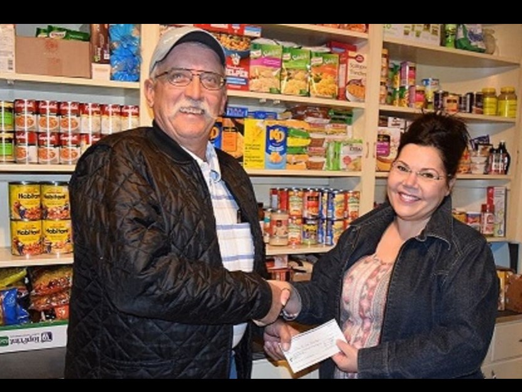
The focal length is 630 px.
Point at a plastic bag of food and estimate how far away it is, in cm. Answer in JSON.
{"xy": [50, 280], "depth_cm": 193.9}
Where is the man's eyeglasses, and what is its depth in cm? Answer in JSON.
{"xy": [188, 75], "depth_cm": 140.9}
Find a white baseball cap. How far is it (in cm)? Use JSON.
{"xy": [183, 38], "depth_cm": 139.5}
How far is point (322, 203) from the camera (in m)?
2.24
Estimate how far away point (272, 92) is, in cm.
210.7
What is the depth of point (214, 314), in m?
1.28
